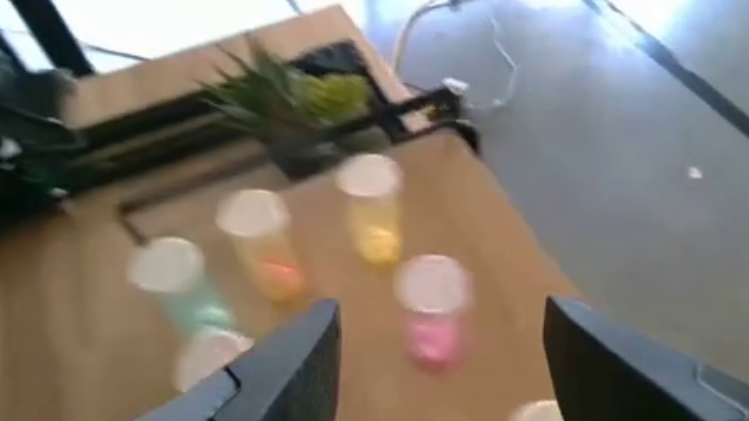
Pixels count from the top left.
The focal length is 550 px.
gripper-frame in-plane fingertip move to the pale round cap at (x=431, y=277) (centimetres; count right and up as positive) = 0.2, -4.0
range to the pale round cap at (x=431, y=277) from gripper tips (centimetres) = 10.7
